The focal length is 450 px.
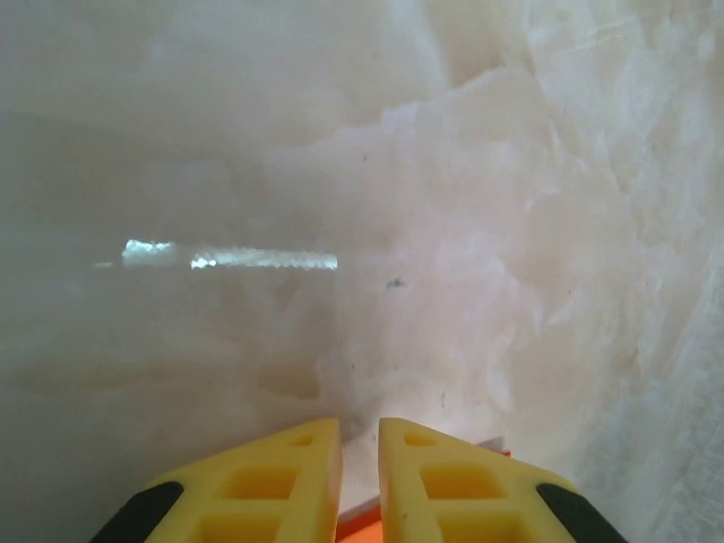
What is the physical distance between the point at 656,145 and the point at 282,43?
0.15 metres

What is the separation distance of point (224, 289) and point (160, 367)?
1.6cm

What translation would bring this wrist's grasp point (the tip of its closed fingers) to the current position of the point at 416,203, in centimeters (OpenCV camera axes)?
(1.3, -5.0, 0.5)

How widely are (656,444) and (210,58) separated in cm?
24.7

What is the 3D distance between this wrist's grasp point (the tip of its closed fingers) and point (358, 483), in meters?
0.01

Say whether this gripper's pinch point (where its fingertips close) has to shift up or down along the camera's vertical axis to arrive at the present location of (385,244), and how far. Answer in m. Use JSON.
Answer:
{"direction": "up", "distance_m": 0.041}

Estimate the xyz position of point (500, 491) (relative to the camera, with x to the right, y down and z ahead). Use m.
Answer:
(0.021, 0.031, 0.064)

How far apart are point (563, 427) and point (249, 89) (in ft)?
0.48

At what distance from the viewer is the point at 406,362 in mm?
104

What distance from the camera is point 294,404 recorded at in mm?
87

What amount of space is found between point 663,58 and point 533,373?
12.3 centimetres

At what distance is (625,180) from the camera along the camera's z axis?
0.504ft

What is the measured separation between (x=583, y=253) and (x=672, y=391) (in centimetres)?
12.3

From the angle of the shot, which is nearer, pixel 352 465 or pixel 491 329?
pixel 352 465

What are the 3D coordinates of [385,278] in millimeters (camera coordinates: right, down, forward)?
(7, 1, 96)

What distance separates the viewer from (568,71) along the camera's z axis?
125 millimetres

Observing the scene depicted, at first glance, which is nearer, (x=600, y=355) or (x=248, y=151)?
(x=248, y=151)

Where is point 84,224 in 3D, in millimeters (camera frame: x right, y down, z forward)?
(-38, -7, 62)

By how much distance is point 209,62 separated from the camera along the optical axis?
6.9 cm

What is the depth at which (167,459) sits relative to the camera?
7.4cm

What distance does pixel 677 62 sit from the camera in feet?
0.54

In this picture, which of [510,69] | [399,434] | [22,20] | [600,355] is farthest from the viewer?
[600,355]

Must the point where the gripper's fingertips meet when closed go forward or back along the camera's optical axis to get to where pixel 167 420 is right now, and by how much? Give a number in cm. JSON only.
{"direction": "back", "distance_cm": 2.0}

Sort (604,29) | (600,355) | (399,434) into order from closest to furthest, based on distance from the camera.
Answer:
(399,434)
(604,29)
(600,355)

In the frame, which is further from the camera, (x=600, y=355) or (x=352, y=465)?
(x=600, y=355)

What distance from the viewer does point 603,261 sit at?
0.15 meters

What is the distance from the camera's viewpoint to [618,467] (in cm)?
18.6
